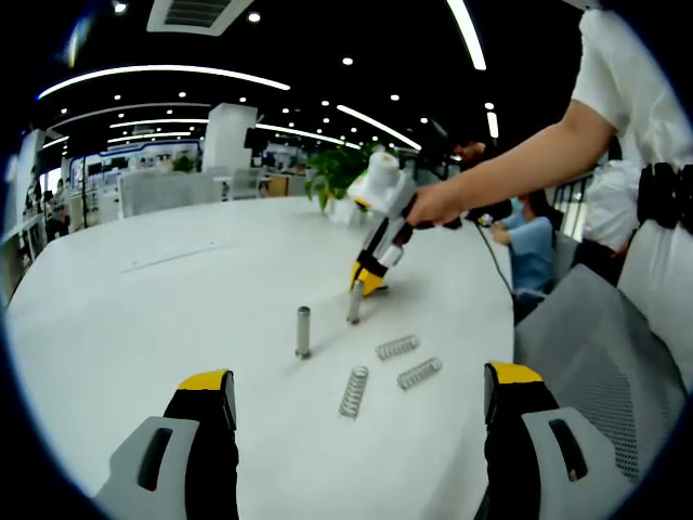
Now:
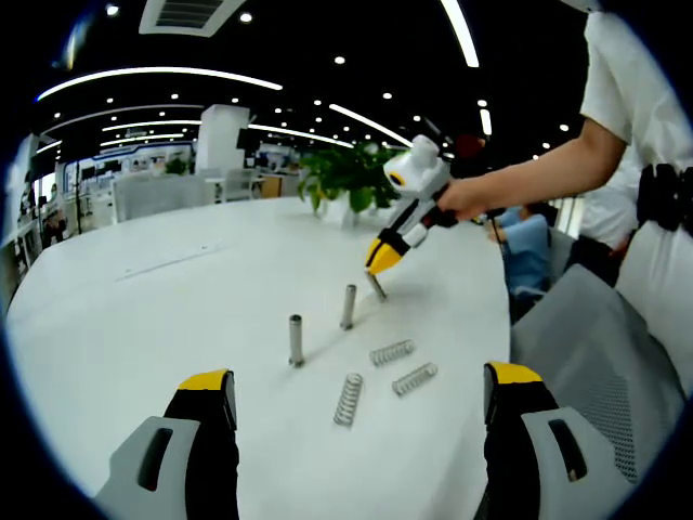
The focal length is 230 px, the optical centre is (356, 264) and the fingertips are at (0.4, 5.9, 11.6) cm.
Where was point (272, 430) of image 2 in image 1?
[277, 422]
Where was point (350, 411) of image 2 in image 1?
[356, 403]
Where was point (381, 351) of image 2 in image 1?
[387, 345]
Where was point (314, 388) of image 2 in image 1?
[319, 381]
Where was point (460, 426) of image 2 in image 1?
[462, 424]
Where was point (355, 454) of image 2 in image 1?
[359, 447]
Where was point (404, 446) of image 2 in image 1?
[408, 440]
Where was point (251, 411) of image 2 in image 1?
[256, 403]
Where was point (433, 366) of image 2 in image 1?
[438, 361]
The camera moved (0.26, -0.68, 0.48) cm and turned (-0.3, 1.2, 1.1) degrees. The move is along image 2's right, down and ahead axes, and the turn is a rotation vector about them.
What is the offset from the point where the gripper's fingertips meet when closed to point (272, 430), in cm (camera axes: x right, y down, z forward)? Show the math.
Same point in image 1: (277, 422)
Lens distortion: too large to triangulate
Depth by eye ≈ 13.8 cm
Right of the camera ≈ -6.6 cm
Down from the camera ≈ 13.1 cm
From the fingertips = (right, down, depth) − fingertips = (-6.6, 13.1, 13.8) − (0.4, 5.9, 11.6) = (-7.0, 7.2, 2.2) cm
Is that point where the fingertips would close? no
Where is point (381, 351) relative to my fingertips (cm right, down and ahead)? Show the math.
Same point in image 1: (387, 345)
Lens distortion: small
Without the rotation = (387, 345) rotated by (0.3, -1.2, -1.1) degrees = (384, 343)
Parallax in y = 343 − 351 = -8 px, too small to triangulate
Depth by eye ≈ 23.8 cm
Right of the camera ≈ 2.8 cm
Down from the camera ≈ 9.5 cm
From the fingertips = (right, down, depth) − fingertips = (2.8, 9.5, 23.8) − (0.4, 5.9, 11.6) = (2.4, 3.6, 12.2) cm
Is that point where the fingertips would close? no
